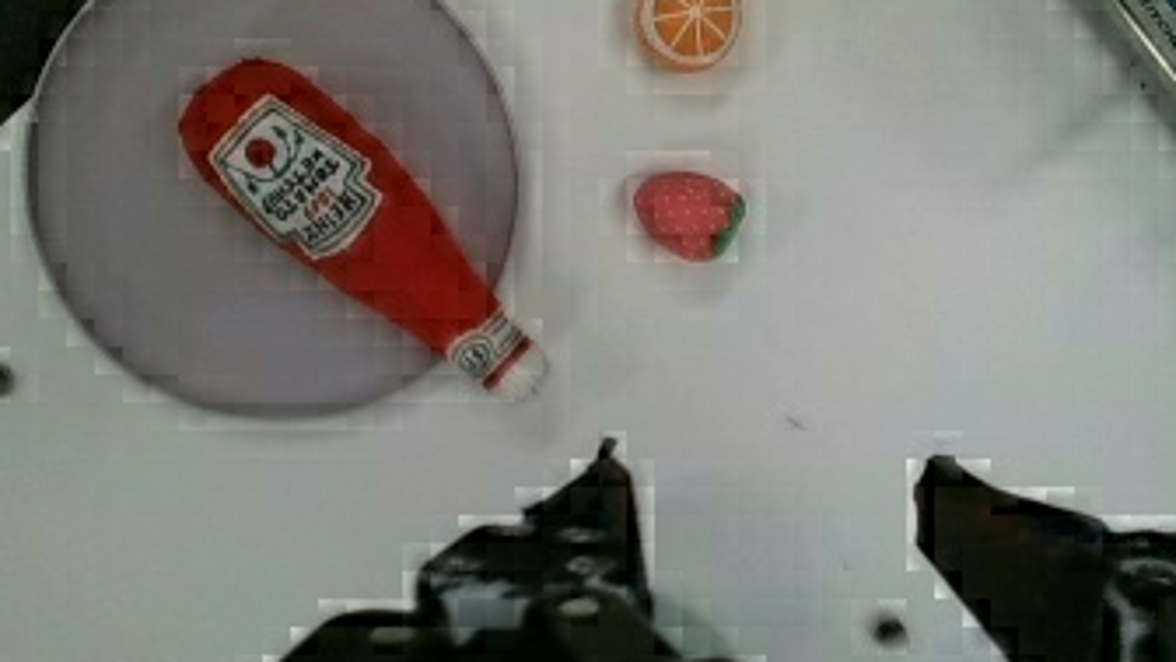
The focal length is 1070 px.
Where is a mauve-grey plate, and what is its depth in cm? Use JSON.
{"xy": [131, 281], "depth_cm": 52.9}
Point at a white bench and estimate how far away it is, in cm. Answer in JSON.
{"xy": [897, 302], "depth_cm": 55.2}
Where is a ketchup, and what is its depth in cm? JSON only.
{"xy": [348, 222], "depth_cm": 48.8}
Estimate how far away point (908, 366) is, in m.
0.553
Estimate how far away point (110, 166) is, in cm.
52.5
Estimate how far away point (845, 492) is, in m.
0.552
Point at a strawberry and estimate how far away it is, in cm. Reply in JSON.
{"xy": [684, 215], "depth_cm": 53.0}
